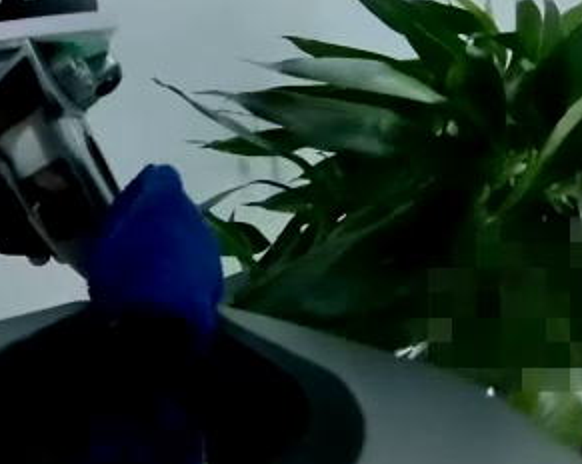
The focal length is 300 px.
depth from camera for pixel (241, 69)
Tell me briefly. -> The distance from the camera to pixel (241, 69) is 40.3 centimeters.
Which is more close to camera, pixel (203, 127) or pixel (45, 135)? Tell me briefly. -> Of the two, pixel (203, 127) and pixel (45, 135), the one nearest the camera is pixel (45, 135).
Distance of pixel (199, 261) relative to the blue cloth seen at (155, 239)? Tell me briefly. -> The blue cloth seen at (155, 239) and pixel (199, 261) are 1.5 centimeters apart.
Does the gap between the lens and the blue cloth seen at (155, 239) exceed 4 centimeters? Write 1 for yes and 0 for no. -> 1
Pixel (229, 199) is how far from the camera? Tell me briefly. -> The z-distance from the camera to pixel (229, 199) is 57.3 centimeters.
